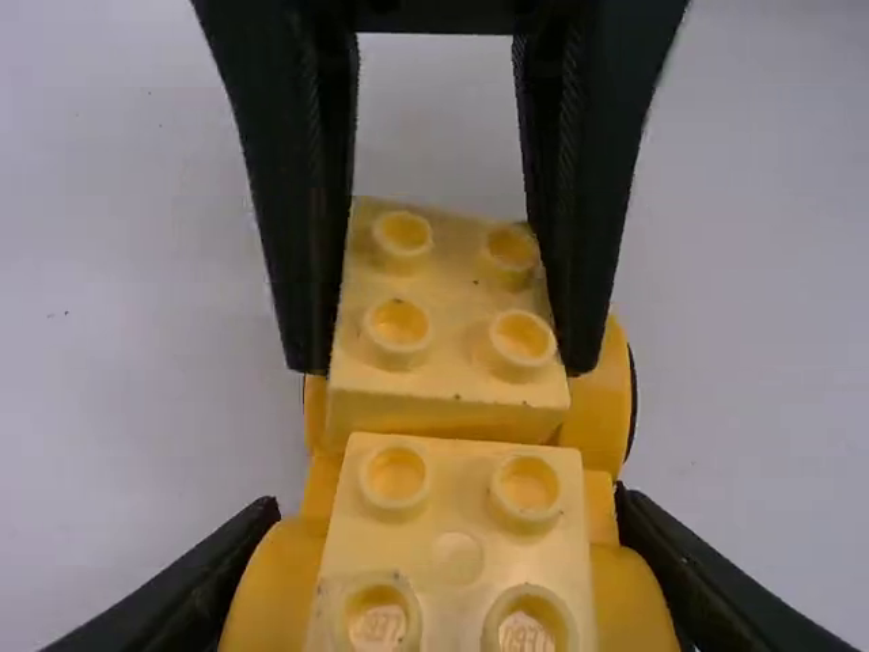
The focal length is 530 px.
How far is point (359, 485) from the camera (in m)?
0.064
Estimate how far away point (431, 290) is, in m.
0.079
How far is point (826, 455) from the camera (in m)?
0.117
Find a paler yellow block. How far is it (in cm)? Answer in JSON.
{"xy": [456, 549], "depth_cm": 6.2}
